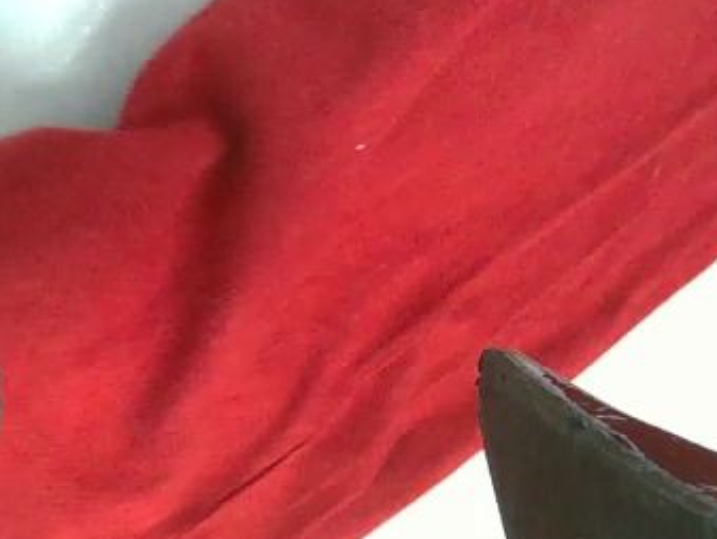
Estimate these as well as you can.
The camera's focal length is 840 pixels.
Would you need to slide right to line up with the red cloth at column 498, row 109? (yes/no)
Yes

